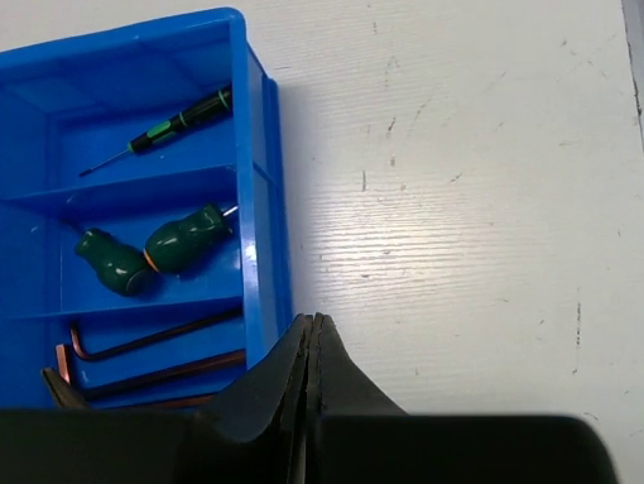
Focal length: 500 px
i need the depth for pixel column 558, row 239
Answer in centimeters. Pixel column 558, row 239 sits about 32.2 centimeters away.
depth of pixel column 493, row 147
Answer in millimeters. It's about 342 millimeters away.
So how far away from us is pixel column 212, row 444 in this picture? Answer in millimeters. Approximately 39 millimeters.
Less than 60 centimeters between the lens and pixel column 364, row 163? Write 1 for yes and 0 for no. 1
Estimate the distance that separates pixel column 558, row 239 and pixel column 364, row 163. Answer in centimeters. 14.2 centimeters
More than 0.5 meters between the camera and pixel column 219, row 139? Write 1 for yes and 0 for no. 0
